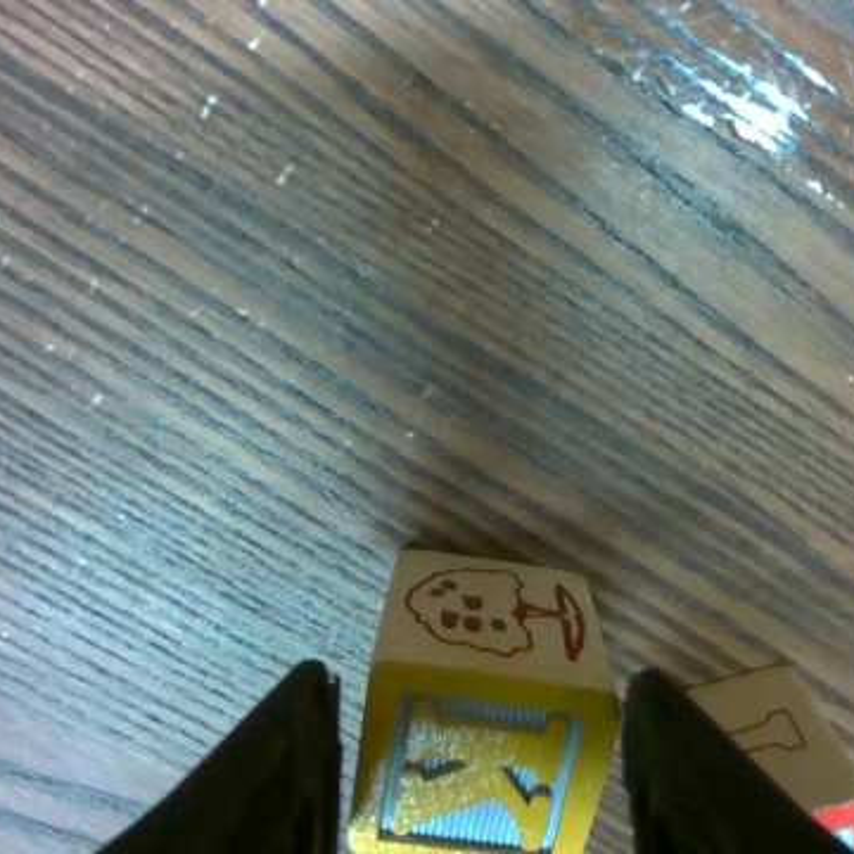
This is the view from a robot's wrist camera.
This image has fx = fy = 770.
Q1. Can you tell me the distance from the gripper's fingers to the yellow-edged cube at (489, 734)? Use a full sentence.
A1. Right now, the yellow-edged cube at (489, 734) is 0.4 centimeters from the gripper tips.

